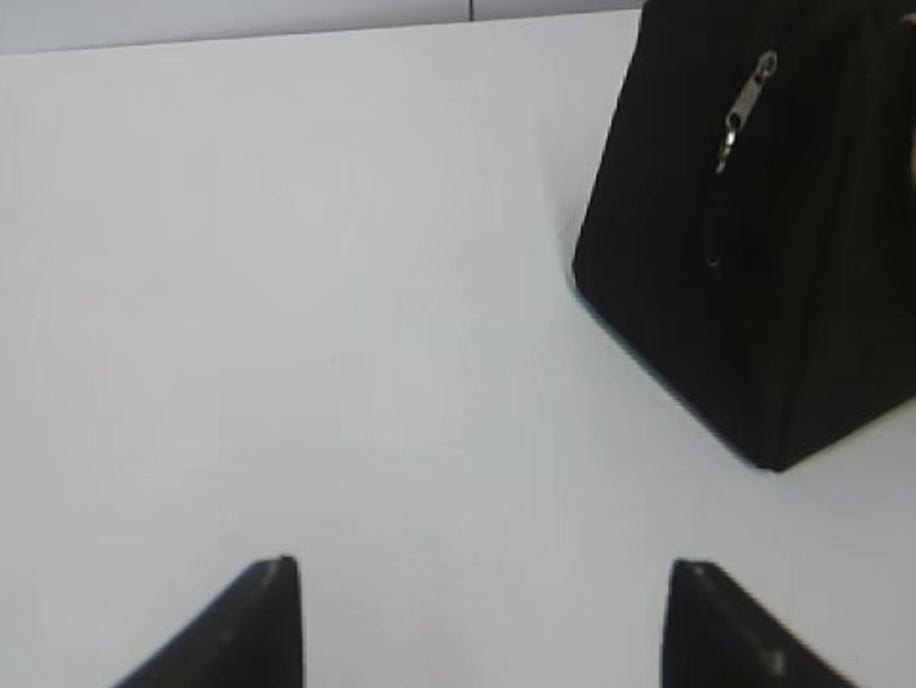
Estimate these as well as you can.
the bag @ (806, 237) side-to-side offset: 119 millimetres to the right.
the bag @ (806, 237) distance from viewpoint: 340 millimetres.
